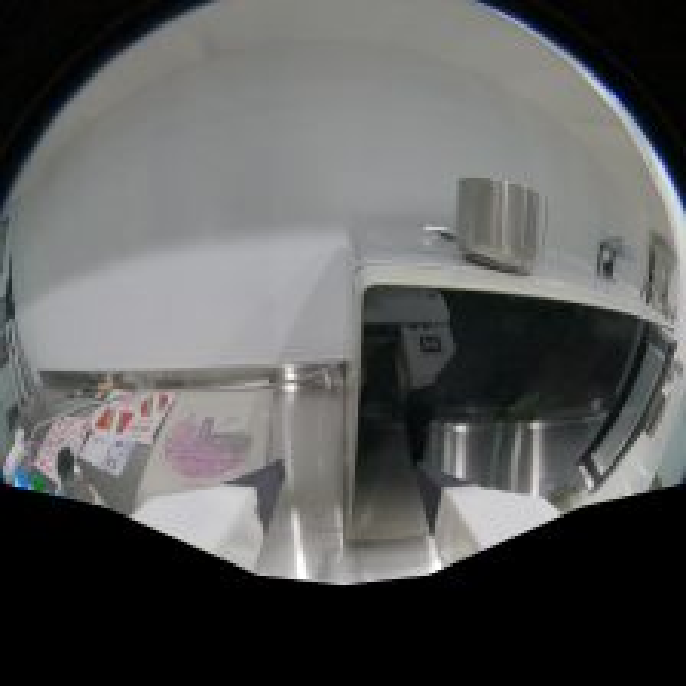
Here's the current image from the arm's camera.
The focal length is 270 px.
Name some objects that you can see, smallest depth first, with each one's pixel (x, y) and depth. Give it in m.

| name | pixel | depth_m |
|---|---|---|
| stainless steel pot | [500, 225] | 0.115 |
| red and white card | [124, 414] | 0.407 |

